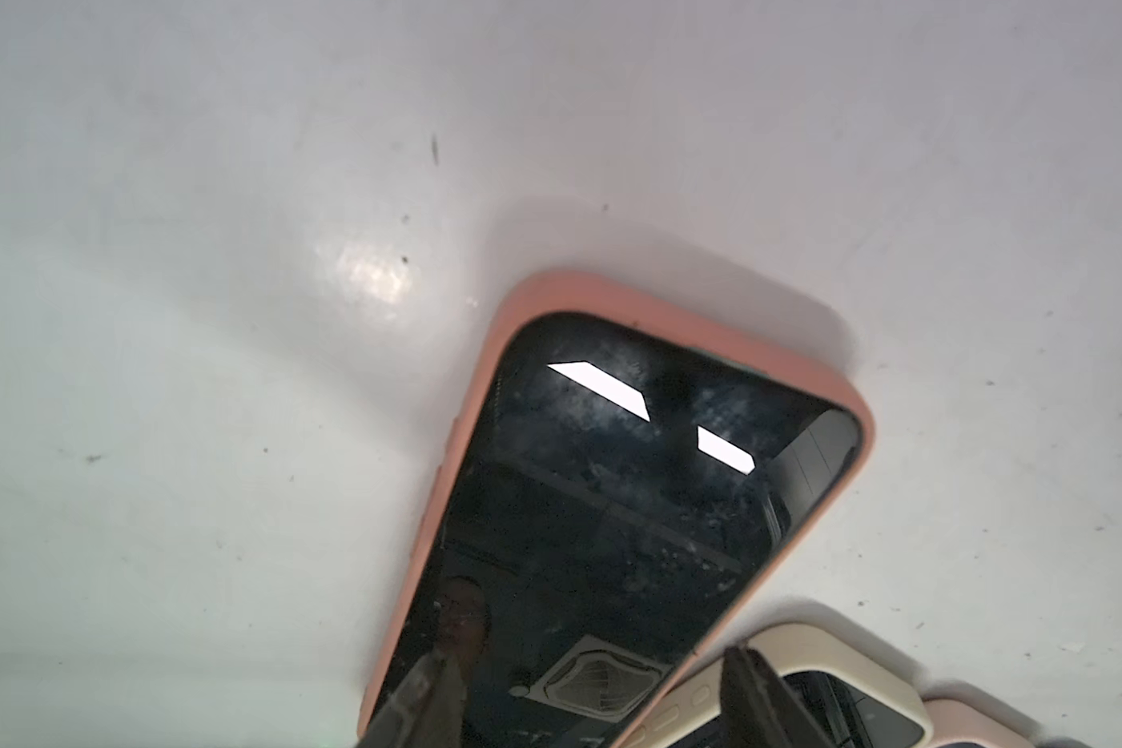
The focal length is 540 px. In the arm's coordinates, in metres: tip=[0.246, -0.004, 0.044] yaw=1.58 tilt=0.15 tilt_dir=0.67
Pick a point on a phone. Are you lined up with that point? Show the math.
Phone: at (653, 448)
Where the gripper would land: (559, 558)
Offset right in the picture ≈ 0.018 m
Offset up in the picture ≈ 0.029 m
Picture right, in the arm's axes = (cos(yaw), sin(yaw)) = (cos(1.58), sin(1.58)) = (-0.009, 1.000)
Picture up, in the arm's axes = (-sin(yaw), cos(yaw)) = (-1.000, -0.009)
Move = offset right × picture right + offset up × picture up = 0.018 × (-0.009, 1.000) + 0.029 × (-1.000, -0.009) = (-0.029, 0.018) m
Goal = tip + move = (0.246, -0.004) + (-0.029, 0.018) = (0.217, 0.014) m
Length of the move = √((-0.029)² + 0.018²) = 0.034 m
Lined up (within 0.02 m)? 0.034 ≥ 0.02, so no
